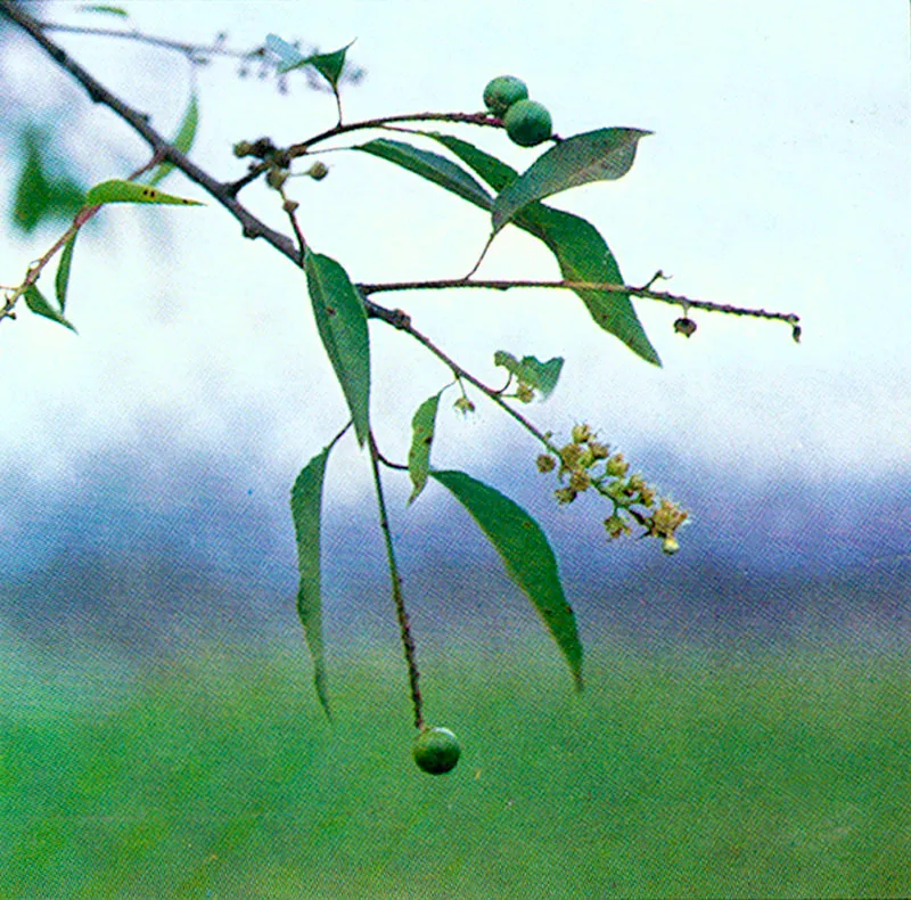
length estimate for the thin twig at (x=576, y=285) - 0.100 m
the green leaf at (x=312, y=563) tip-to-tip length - 0.063 m
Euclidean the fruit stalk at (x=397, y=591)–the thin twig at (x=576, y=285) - 0.083 m
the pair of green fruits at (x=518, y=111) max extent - 0.019 m
